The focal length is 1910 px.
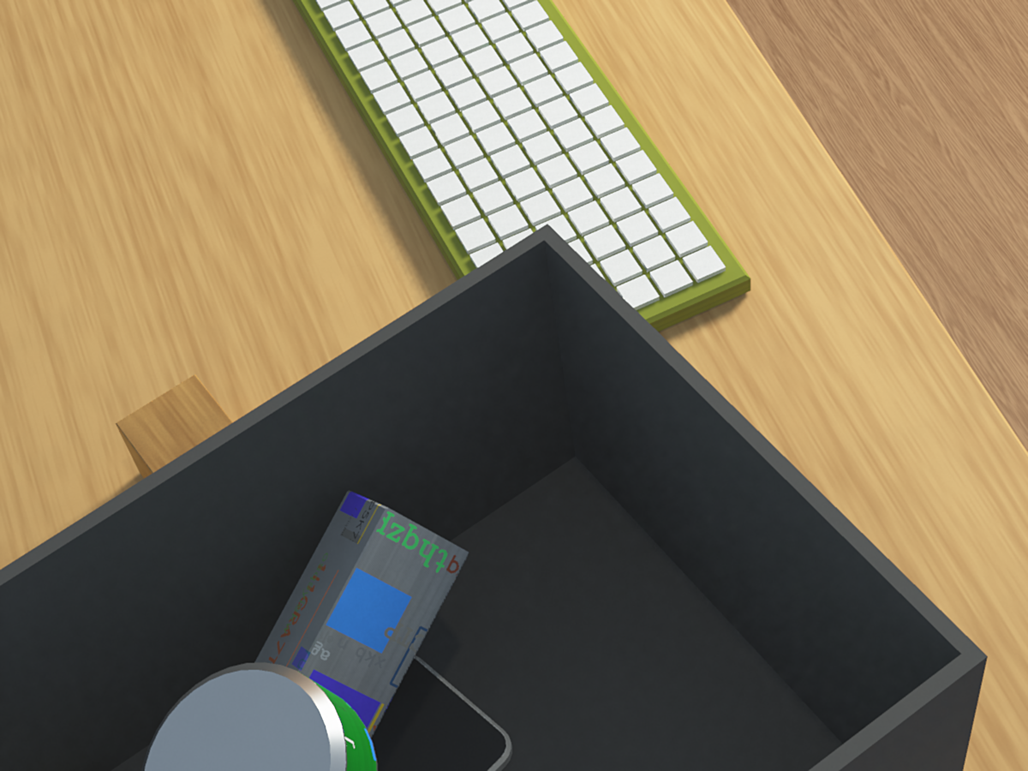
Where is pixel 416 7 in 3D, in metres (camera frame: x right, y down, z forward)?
(-0.056, -0.219, 1.107)

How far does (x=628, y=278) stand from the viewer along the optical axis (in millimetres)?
979

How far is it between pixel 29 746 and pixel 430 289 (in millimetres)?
325

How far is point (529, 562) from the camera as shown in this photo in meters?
0.903

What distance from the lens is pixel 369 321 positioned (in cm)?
100.0

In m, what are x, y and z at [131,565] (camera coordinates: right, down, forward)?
(-0.154, 0.073, 0.772)

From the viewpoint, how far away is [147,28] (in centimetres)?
114.5

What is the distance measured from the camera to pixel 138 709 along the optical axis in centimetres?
84.5

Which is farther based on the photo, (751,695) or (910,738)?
(751,695)

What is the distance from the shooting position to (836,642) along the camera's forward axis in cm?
77.1

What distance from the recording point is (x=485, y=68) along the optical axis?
3.520ft

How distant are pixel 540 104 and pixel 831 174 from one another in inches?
6.44

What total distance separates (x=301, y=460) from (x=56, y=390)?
251mm

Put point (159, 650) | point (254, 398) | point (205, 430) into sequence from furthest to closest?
point (254, 398), point (205, 430), point (159, 650)

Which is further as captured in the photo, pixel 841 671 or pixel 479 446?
pixel 479 446

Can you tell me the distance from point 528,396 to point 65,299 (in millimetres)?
299

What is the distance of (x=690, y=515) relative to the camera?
838 mm
